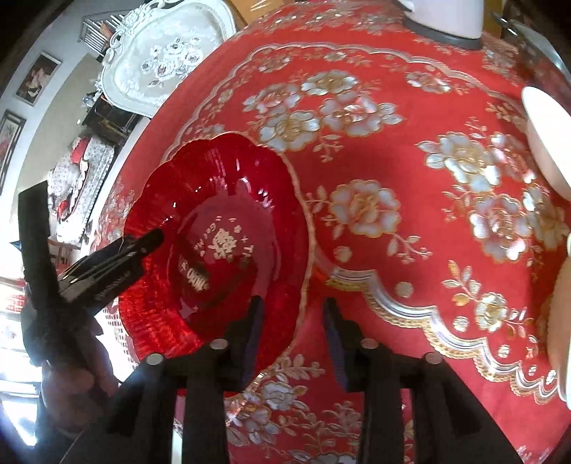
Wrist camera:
What is the true 3D distance from the surface at column 227, row 387 to the surface at column 180, row 135 (cm)?
Answer: about 31.9 centimeters
What is the true 3D distance from the surface at column 408, row 345 to the surface at column 192, row 120 (cm)?
Answer: about 36.1 centimeters
What is the true 3D distance from the surface at column 248, row 406 to the surface at column 465, row 240 (cm)?
Answer: about 21.4 centimeters
How much further away from here is the surface at column 120, row 356 than the surface at column 248, row 406 (cm)?
Answer: about 7.5 centimeters
distance camera the surface at column 465, row 240
(in cm)
Answer: about 11.9 centimeters
For this image, determine the depth of the surface at column 408, row 345. (in cm)
Answer: about 12.0 centimeters
Work out how far the surface at column 227, row 387 is from the camera's viewpoint. (in cm)
Answer: about 6.3 centimeters
Estimate how far from the lens the surface at column 180, row 135 is. (in cm)
Answer: about 25.9 centimeters
